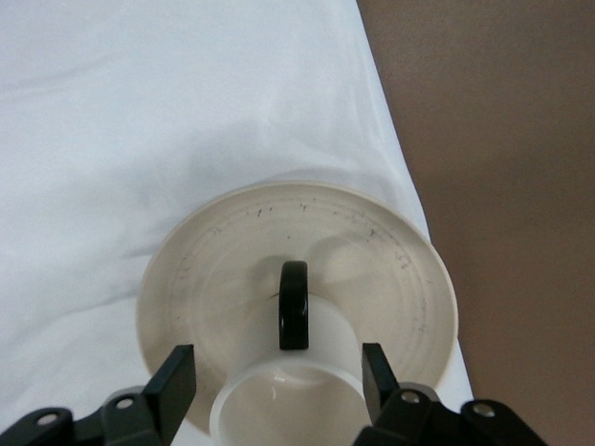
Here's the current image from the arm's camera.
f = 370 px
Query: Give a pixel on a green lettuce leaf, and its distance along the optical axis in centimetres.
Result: No green lettuce leaf visible.
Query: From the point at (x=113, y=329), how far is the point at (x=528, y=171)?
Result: Around 33.3 cm.
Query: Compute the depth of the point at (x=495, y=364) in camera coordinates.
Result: Around 29.6 cm.
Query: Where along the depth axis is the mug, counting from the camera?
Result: Around 28.5 cm.
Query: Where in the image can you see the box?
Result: Box not found.
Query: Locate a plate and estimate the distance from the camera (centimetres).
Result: (x=377, y=241), 25.8 cm
